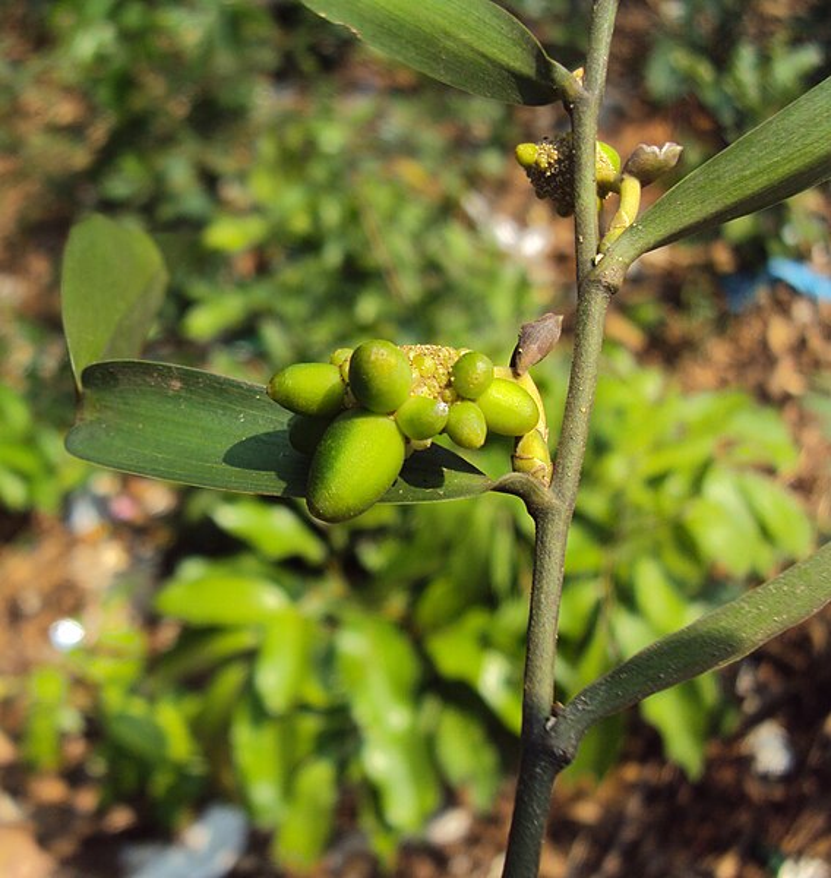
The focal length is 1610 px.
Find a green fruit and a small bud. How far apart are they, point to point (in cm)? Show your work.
Green fruit: pixel (353, 464), depth ≈ 19.2 cm
Small bud: pixel (550, 170), depth ≈ 21.0 cm
Difference across the image ≈ 4.6 cm
Depth difference = 21.0 - 19.2 = 1.8 cm
Distance = √(difference across the image² + depth difference²) = √(4.6² + 1.8²) = 4.9 cm
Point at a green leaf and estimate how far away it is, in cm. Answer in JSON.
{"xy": [221, 436], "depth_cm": 21.0}
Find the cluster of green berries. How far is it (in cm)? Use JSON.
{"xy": [394, 416], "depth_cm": 19.6}
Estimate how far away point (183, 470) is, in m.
0.207
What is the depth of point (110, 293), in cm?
24.4
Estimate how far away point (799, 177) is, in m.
0.197
